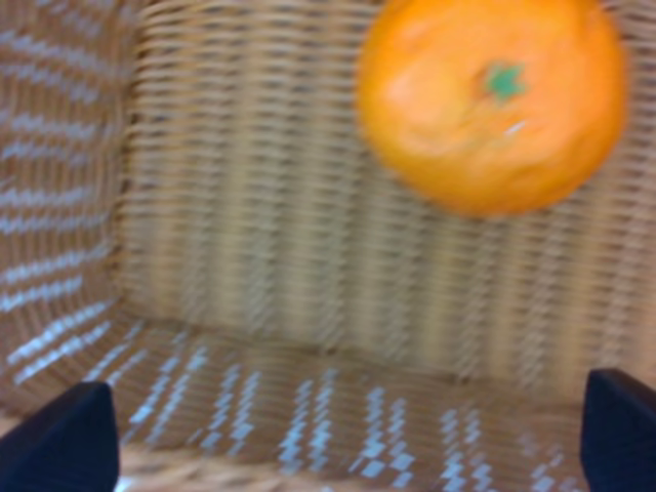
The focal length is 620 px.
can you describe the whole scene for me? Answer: the camera is looking down into a woven, tan-brown basket with an orange fruit that has a small green spot on top. the fruit sits toward the upper right, and the rest of the basket floor in view is empty. two dark gripper fingertips show at the bottom corners, and the image is a bit blurry.
Is it more than 70 millimetres from the camera to the orange at [493, 101]? Reply YES or NO. Answer: YES
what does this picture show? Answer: it's a slightly blurry view of an orange fruit in a woven basket, with two dark gripper tips at the bottom corners.
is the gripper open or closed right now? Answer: it's open
